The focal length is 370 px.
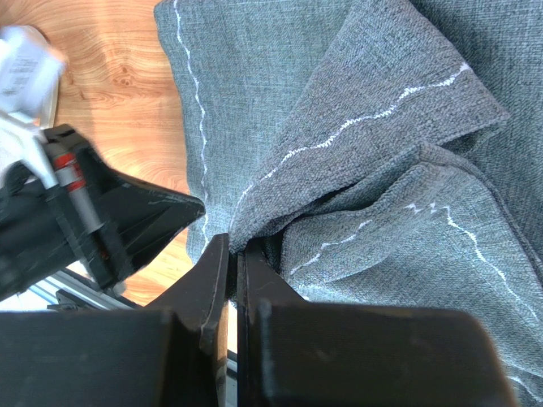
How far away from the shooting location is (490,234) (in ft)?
0.620

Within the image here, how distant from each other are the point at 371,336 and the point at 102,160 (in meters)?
0.203

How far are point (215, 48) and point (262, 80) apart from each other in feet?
0.131

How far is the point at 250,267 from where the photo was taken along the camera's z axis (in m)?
0.105

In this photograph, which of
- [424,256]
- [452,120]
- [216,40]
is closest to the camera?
[452,120]

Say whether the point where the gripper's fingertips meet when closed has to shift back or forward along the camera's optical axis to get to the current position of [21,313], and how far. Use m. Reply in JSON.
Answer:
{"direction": "back", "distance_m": 0.116}

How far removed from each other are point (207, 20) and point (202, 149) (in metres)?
0.096

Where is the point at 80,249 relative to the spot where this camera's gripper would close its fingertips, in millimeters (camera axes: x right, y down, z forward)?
(-92, 10, 48)

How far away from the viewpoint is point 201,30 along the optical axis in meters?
0.242

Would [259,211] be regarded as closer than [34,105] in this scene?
Yes

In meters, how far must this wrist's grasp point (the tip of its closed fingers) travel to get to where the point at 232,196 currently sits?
0.148

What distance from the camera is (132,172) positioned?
1.164 ft

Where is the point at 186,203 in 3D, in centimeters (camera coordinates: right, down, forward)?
(-6.6, 0.0, 27.4)

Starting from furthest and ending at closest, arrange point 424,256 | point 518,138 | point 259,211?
1. point 424,256
2. point 518,138
3. point 259,211

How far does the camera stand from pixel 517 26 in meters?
0.168

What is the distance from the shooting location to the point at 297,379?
0.031 metres

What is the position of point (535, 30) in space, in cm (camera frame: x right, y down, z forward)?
(11.1, -7.3, 16.6)

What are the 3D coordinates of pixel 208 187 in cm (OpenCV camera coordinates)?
(-5.3, -1.3, 30.5)

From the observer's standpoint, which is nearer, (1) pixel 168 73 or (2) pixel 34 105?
(2) pixel 34 105

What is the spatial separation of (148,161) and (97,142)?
0.258 ft

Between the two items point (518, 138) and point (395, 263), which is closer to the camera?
point (518, 138)

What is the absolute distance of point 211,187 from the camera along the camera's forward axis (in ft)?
0.993

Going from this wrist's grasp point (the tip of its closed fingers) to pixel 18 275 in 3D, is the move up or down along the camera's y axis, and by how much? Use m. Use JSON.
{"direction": "down", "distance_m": 0.023}

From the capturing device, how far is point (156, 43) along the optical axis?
27.8cm

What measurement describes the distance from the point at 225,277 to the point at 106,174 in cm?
14.4

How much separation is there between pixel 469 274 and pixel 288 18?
6.92 inches

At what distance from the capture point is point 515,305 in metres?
0.202
